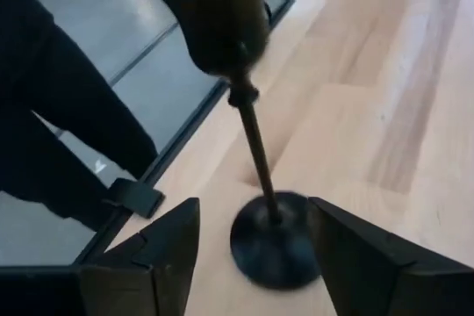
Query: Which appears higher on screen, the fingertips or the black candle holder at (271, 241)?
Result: The fingertips.
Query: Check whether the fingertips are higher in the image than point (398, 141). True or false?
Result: False.
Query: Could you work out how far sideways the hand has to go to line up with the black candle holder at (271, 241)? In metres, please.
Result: Right: 0.020 metres.
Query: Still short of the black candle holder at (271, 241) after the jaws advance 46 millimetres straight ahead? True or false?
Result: True.
